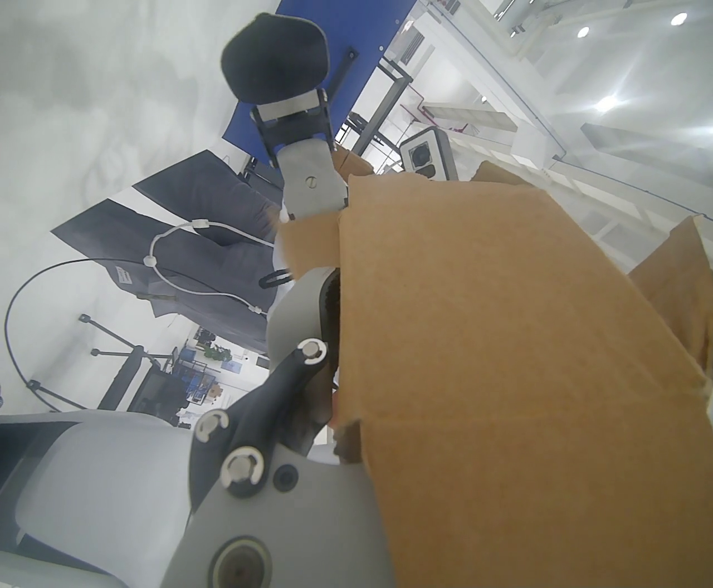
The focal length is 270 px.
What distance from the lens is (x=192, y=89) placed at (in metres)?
0.28

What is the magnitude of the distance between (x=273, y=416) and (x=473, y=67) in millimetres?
6715

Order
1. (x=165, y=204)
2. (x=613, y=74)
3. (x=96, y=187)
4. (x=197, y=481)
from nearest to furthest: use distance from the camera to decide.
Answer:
(x=197, y=481), (x=96, y=187), (x=165, y=204), (x=613, y=74)

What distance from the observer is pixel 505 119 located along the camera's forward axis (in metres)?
5.50

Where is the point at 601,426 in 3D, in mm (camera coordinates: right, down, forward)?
(62, 32, 60)

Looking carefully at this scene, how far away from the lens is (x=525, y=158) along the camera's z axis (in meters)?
5.29

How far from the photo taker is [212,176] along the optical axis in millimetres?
714

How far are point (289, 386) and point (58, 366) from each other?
2.47 metres

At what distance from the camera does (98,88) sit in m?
0.16

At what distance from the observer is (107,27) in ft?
0.45

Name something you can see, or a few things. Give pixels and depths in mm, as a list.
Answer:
- carton (501, 362): 69 mm

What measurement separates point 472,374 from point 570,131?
7.16 metres

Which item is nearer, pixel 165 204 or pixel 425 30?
pixel 165 204

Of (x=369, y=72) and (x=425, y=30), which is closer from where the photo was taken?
(x=369, y=72)

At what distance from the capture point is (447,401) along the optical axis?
63mm

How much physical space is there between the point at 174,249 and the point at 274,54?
0.65 m

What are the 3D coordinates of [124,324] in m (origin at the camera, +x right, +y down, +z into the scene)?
(-2.019, 0.284, 2.340)

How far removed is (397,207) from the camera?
0.11 m
